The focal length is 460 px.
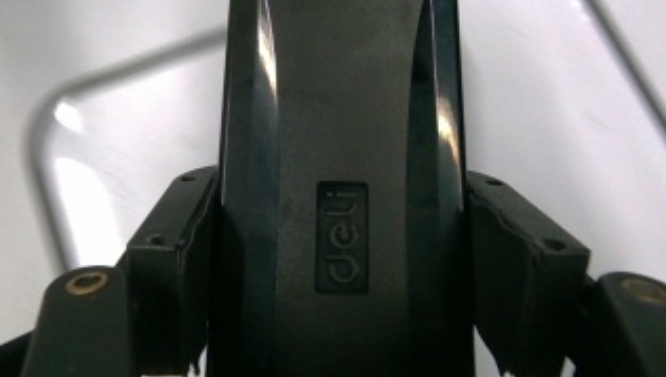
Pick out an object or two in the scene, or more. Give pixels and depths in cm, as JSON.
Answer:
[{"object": "box", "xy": [338, 175], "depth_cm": 8.0}]

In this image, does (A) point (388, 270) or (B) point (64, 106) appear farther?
(B) point (64, 106)

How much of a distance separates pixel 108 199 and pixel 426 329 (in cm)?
8.2

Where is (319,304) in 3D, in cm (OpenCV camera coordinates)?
(-0.2, 1.9, 7.6)

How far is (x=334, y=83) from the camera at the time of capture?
0.08m

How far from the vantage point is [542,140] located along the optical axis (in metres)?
0.13

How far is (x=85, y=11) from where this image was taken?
4.73 inches

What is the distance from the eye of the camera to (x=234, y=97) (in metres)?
0.08

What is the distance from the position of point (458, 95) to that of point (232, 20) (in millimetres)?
44

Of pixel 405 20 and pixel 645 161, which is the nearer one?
pixel 405 20

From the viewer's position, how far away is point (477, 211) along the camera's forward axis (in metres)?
0.08

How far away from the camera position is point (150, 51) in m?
0.12

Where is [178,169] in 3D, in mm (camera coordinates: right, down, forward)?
(-40, -5, 114)

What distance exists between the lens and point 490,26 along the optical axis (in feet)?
0.43

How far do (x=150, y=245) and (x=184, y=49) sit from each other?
75mm

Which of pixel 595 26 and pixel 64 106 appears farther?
pixel 595 26

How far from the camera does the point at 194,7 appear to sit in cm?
12.4
